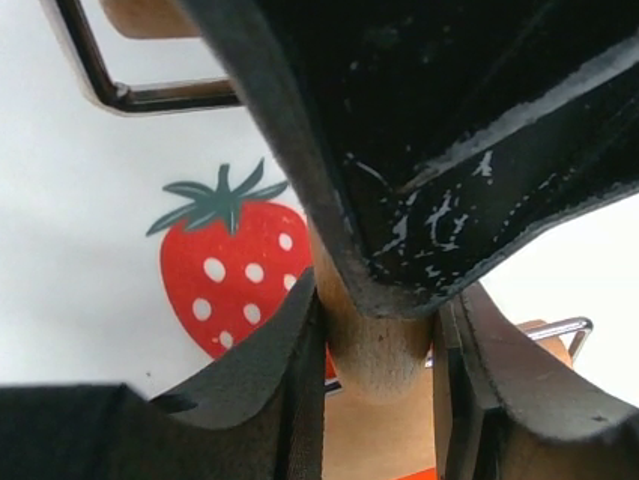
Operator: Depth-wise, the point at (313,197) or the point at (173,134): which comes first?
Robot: The point at (313,197).
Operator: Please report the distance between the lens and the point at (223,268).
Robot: About 20.5 centimeters.
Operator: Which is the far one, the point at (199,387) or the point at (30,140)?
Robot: The point at (30,140).
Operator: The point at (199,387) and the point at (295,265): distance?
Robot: About 12.4 centimeters.
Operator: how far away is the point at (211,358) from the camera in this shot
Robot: About 20.5 centimeters.
